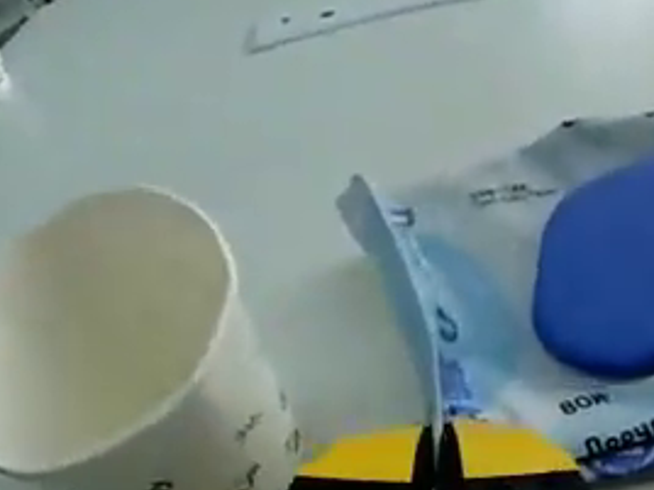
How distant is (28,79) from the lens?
1.566ft

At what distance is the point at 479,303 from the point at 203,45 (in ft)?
1.052

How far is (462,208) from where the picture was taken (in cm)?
17.3

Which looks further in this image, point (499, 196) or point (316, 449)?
point (499, 196)

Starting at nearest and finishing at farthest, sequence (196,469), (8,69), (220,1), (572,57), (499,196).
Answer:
(196,469)
(499,196)
(572,57)
(220,1)
(8,69)

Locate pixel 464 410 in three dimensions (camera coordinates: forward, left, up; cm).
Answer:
(12.8, -3.5, -4.4)

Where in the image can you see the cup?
(115, 362)

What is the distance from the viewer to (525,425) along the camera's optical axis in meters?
0.123

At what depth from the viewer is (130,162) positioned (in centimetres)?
28.5

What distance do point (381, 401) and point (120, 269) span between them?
0.273 feet

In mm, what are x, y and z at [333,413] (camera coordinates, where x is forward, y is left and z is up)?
(151, -1, -51)

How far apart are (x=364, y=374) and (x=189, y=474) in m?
0.080

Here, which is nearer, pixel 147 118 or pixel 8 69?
pixel 147 118

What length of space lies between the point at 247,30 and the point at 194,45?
0.048 m

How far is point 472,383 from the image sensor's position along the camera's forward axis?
0.134 metres

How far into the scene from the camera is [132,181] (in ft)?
0.885

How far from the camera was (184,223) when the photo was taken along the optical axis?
0.342ft

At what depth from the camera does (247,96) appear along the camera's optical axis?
0.982ft
